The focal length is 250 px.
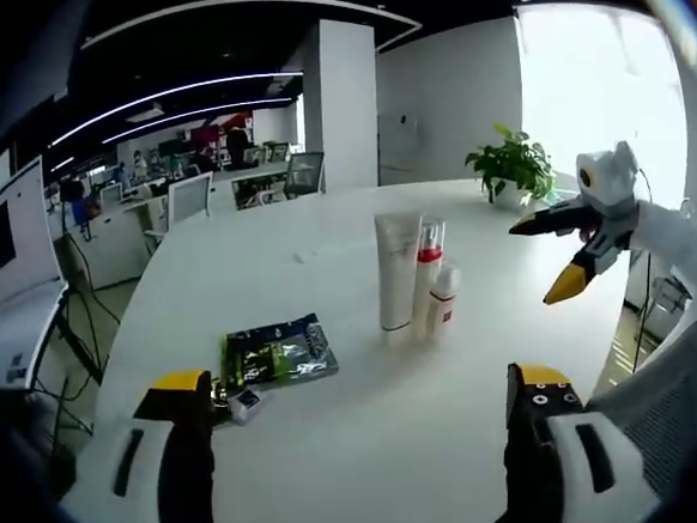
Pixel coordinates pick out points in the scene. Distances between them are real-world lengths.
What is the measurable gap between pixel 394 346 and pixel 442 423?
0.13m

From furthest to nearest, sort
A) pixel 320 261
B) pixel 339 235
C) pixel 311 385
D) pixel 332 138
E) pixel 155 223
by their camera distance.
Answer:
pixel 332 138
pixel 155 223
pixel 339 235
pixel 320 261
pixel 311 385

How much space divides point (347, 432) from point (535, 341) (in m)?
0.30

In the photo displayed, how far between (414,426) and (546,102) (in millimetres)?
2752

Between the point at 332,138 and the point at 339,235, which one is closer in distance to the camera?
the point at 339,235

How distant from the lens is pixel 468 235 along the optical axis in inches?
26.09

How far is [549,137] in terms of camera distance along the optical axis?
1604 millimetres

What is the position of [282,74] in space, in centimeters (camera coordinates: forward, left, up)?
(393.3, 138.8, 372.9)

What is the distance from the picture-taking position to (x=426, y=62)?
99.03 inches

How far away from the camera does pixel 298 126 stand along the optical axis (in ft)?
16.20

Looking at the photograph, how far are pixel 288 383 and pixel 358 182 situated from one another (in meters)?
3.05

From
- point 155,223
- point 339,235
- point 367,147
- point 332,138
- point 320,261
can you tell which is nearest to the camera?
point 320,261

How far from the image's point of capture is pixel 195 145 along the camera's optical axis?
334.7 centimetres

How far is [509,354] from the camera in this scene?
0.941ft

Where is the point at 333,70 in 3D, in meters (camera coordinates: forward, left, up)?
(2.339, 0.202, 2.239)

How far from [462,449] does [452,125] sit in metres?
3.23

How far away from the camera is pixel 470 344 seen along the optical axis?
31.8 centimetres

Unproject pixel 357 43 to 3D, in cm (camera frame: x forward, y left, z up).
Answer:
(227.0, -7.6, 270.1)

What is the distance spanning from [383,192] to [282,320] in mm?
904

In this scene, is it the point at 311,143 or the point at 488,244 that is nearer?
the point at 488,244

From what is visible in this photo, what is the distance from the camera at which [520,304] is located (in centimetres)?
37.7

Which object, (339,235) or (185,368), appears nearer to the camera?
(185,368)

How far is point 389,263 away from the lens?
0.900 ft
